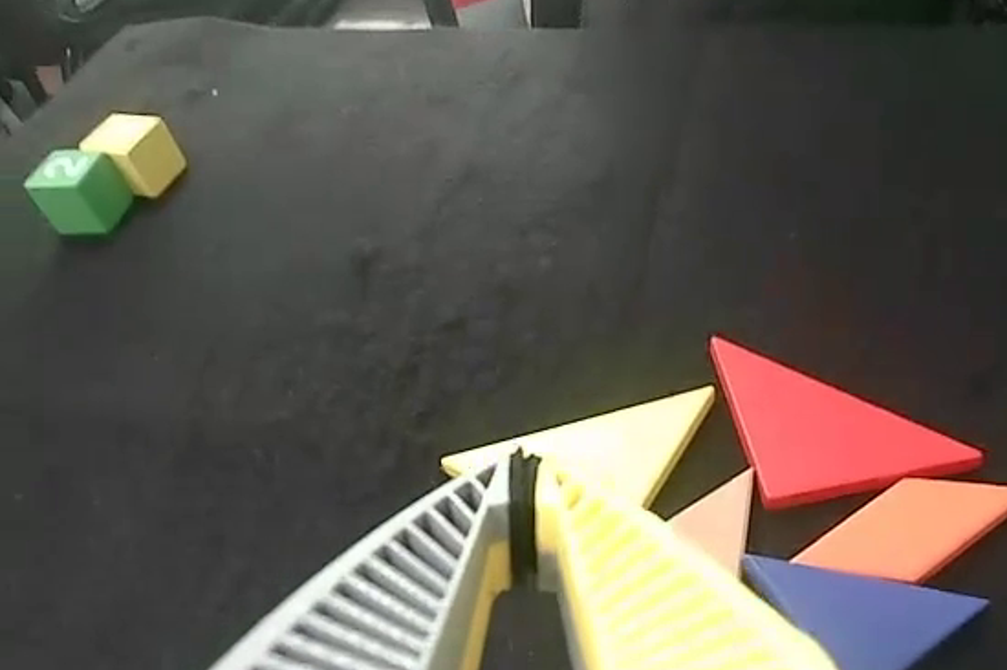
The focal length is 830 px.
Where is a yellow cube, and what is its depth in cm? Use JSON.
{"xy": [138, 152], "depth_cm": 40.3}
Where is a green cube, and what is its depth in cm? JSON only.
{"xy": [79, 194], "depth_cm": 38.4}
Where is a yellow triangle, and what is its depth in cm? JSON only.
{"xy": [595, 447], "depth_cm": 28.4}
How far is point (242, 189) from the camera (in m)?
0.412
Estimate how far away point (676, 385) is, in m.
0.300
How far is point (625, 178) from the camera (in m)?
0.381
